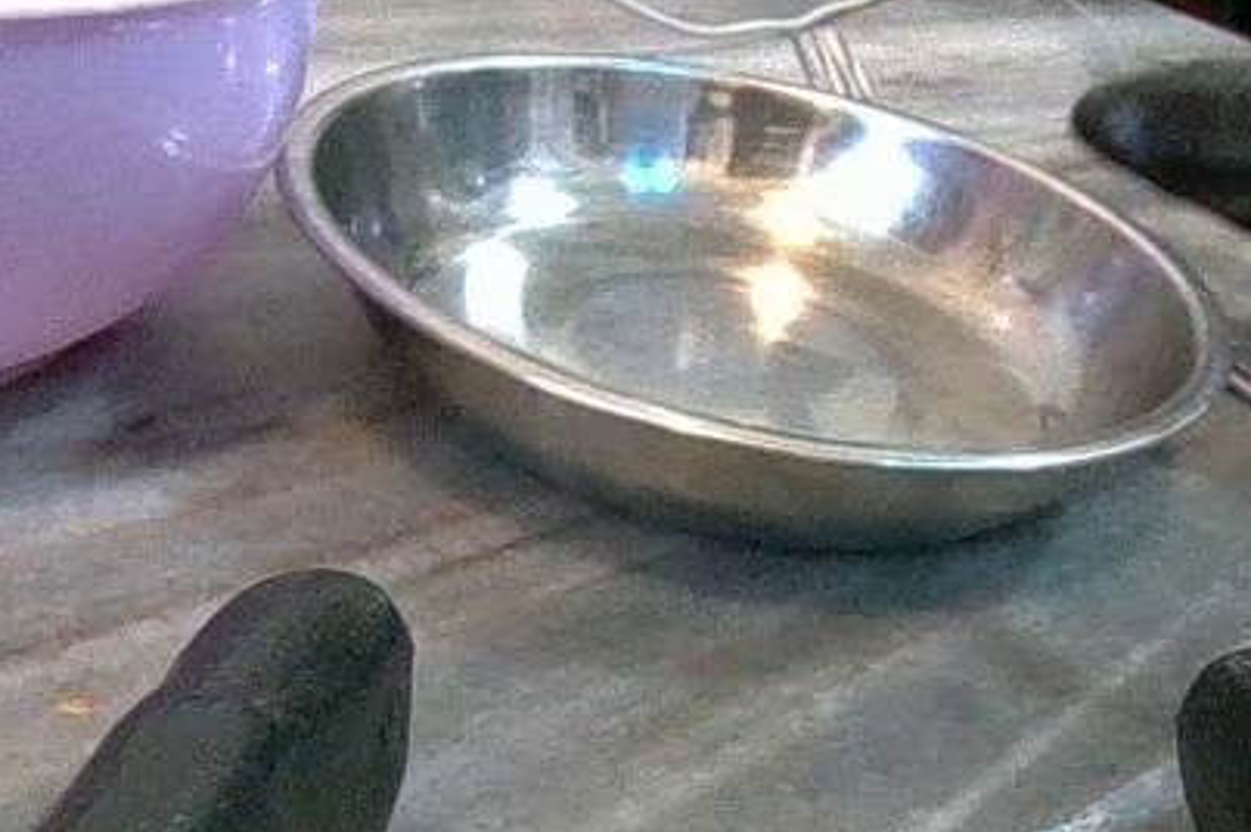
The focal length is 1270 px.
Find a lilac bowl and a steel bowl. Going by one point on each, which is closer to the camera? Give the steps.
Lilac bowl: at (13, 63), depth: about 12.6 cm
Steel bowl: at (752, 308), depth: about 24.4 cm
Comparison: 12.6 < 24.4
Closer: lilac bowl
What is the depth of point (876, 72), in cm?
42.2
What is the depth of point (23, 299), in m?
0.151
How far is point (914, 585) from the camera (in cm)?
18.6
